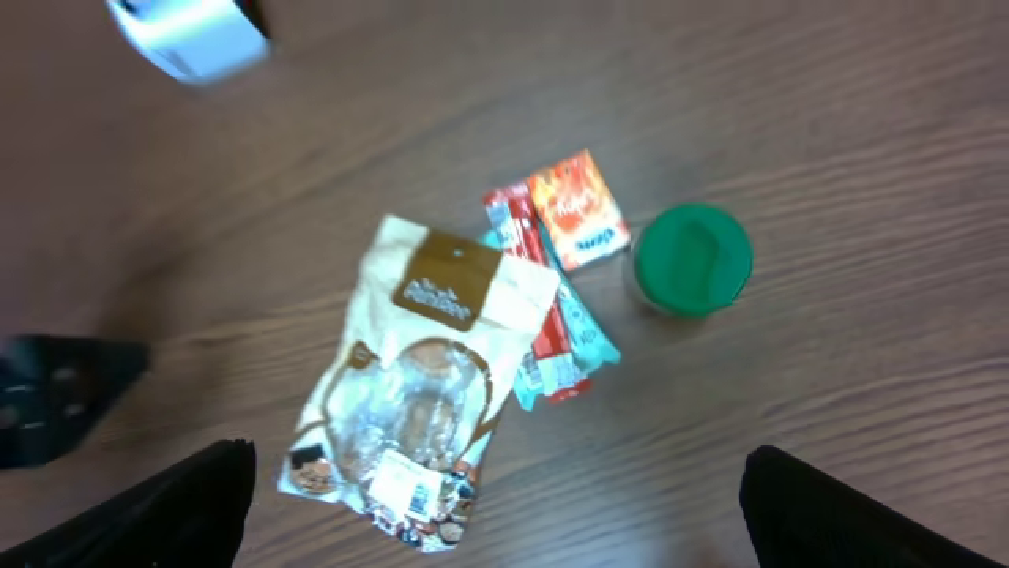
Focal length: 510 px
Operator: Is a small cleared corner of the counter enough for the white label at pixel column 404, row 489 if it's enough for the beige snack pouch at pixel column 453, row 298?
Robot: Yes
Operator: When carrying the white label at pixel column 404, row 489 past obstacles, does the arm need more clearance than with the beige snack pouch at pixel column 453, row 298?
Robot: No
